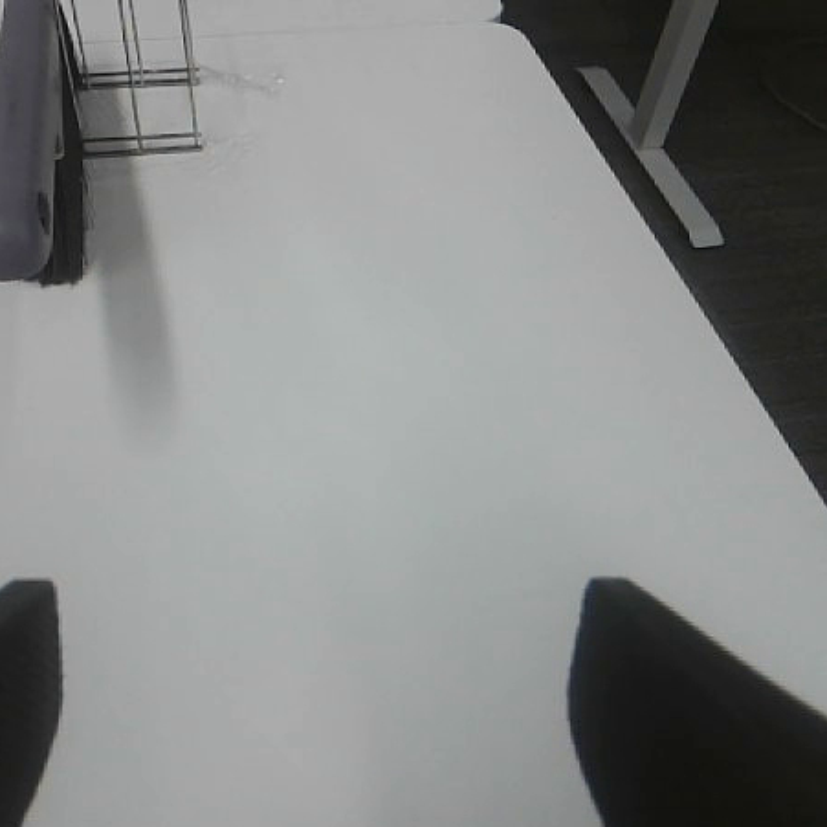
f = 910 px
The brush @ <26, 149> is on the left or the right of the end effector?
Confirmed: left.
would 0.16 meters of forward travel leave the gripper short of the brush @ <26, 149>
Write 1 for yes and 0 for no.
1
